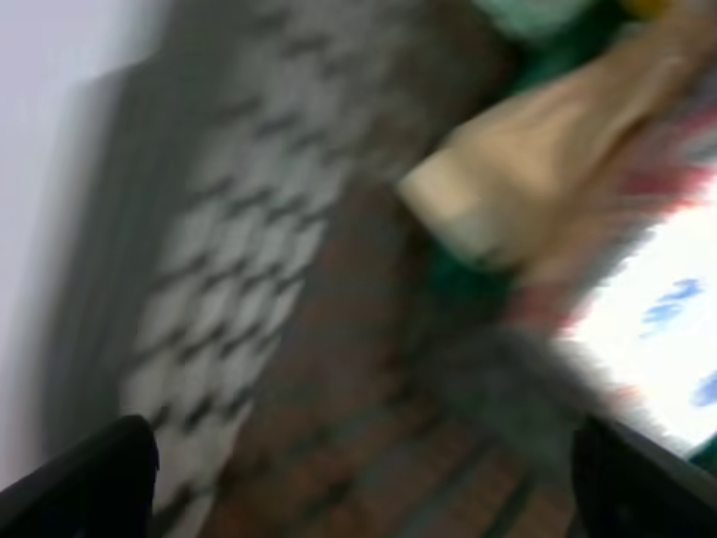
Prompt: If the beige packet at 572,165 were in the middle of the frame, which direction, left or right, would the camera turn to put the white packet at 707,299 there instead?
Response: Right

Prompt: Cutting a strip off one side of this photo to lose the white packet at 707,299 but keep the beige packet at 572,165, which side should I cut, right or left?
Response: Right

Prompt: Taking image rows numbered from the bottom, is the row of the beige packet at 572,165 minus the row of the white packet at 707,299 positive or negative?
Response: Positive

Prompt: Ranked by vertical place in the image, with rank 1 nearest the top edge, which of the white packet at 707,299 or the beige packet at 572,165 has the lower-numbered rank?
Response: The beige packet

